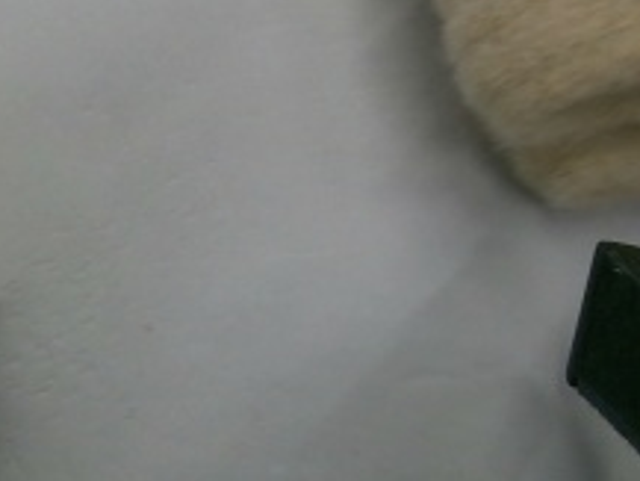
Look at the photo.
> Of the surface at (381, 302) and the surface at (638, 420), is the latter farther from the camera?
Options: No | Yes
No
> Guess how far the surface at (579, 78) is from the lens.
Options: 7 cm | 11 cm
11 cm
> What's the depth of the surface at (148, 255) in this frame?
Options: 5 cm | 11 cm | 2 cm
11 cm
